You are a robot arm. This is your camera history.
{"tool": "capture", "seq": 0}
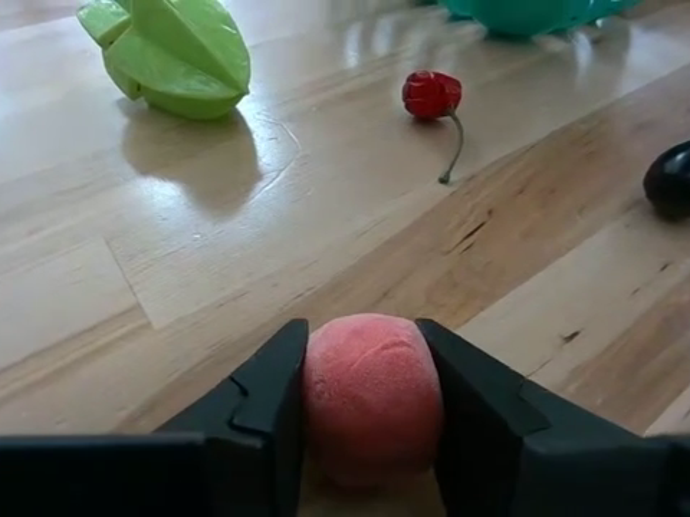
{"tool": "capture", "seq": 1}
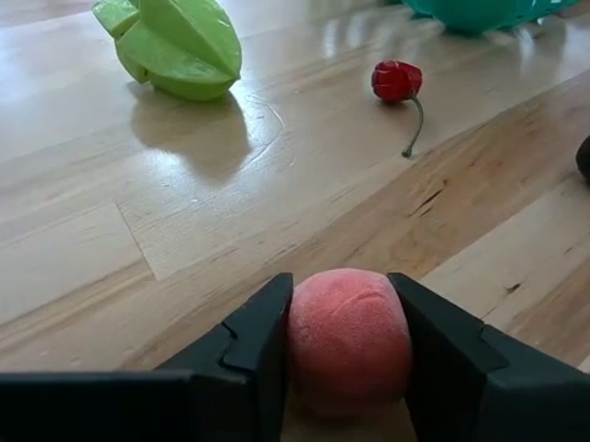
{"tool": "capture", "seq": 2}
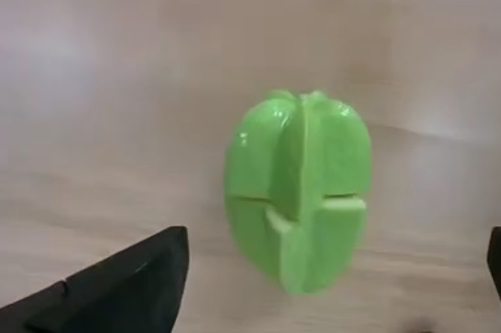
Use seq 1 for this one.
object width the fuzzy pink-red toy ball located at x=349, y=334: 26 mm
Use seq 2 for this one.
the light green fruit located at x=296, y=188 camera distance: 136 mm
